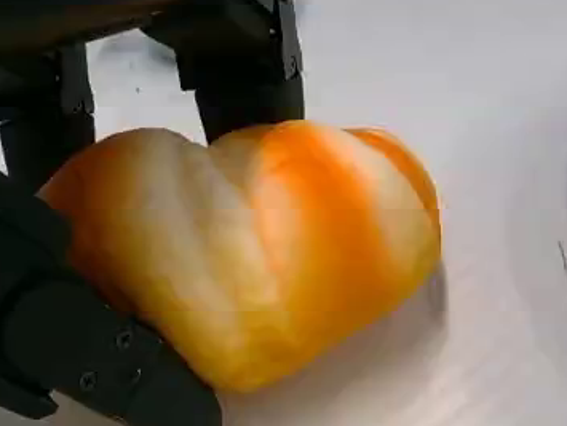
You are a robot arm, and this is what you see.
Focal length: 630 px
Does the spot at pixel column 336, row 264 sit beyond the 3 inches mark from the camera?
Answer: Yep
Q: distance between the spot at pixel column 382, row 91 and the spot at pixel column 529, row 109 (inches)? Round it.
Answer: 2 inches
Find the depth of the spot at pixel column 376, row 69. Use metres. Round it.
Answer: 0.25 metres
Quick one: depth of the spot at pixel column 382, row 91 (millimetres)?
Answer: 238 millimetres
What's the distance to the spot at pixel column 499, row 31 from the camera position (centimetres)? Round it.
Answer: 26 centimetres
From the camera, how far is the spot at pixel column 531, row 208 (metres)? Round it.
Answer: 0.18 metres
